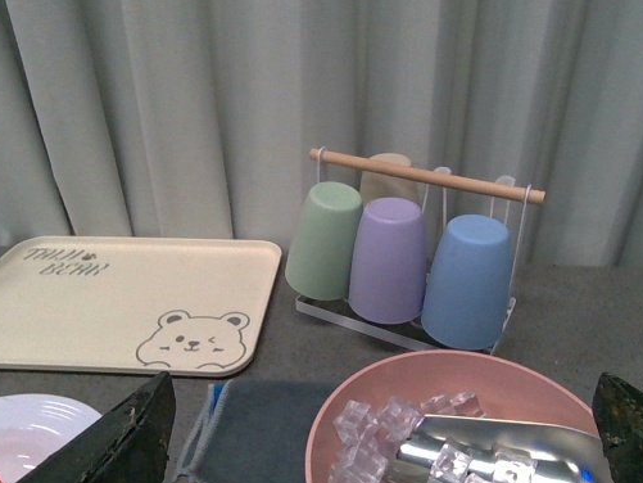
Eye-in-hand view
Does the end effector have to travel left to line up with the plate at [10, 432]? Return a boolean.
true
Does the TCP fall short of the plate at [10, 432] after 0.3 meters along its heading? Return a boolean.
false
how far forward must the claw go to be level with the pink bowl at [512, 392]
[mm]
Only counting the approach direction, the pink bowl at [512, 392] is forward of the fingertip plane by 211 millimeters.
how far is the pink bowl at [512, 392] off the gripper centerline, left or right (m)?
Relative to the jaws, the side-to-side position of the pink bowl at [512, 392] is 0.128 meters to the right.
